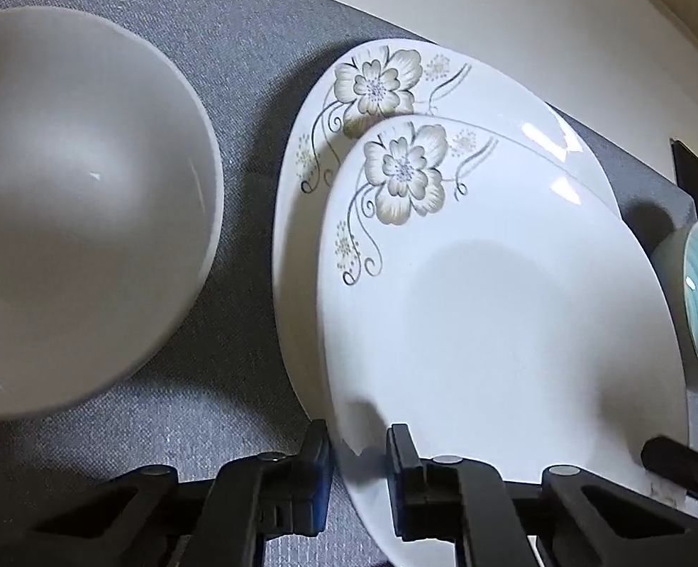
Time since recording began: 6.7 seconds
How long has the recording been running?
6.7 seconds

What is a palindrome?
A palindrome is a word or phrase that reads the same forwards and backwards, such as "level".

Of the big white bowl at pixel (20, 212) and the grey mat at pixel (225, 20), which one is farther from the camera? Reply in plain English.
The grey mat is deeper.

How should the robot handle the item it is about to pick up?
Grip it gently by the rim and lift it slowly, keeping it level so it doesn't chip or knock against anything.

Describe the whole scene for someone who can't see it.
Two white plates with matching flower designs overlap on a grey textured surface, with a plain bowl to the left and part of a greenish dish at the right edge. Black gripper jaws reach in from the bottom of the view. A pale surface shows beyond the grey one at the top right.

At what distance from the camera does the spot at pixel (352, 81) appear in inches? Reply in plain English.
About 8.0in from the camera.

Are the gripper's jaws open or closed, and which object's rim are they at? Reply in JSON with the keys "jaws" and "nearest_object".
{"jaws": "open", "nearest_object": "upper plate of the stack"}

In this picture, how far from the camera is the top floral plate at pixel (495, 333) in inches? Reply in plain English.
Estimated at 8.3in.

